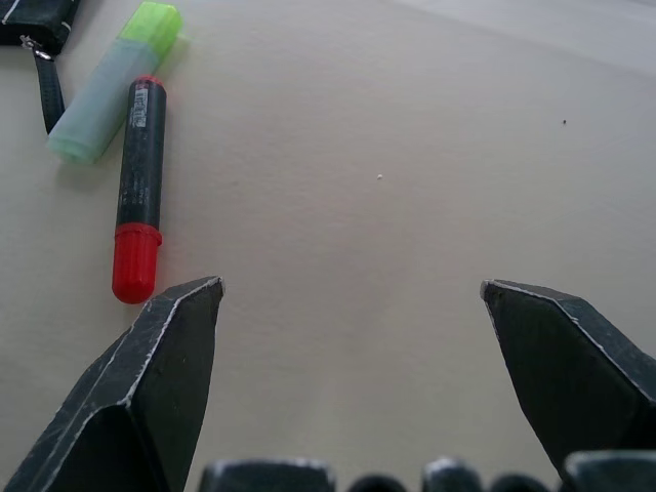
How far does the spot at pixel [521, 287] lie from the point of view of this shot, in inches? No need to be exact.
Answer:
4
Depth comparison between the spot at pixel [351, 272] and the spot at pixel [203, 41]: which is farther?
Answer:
spot at pixel [203, 41]
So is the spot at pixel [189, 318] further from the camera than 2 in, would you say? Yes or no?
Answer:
Yes
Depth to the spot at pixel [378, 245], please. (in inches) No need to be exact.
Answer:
7
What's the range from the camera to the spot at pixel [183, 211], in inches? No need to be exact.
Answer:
7
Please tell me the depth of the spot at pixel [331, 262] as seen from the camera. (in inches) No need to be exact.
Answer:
7
